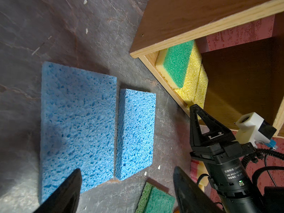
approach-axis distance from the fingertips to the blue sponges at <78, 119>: 4.0 centimetres
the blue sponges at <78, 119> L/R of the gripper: left
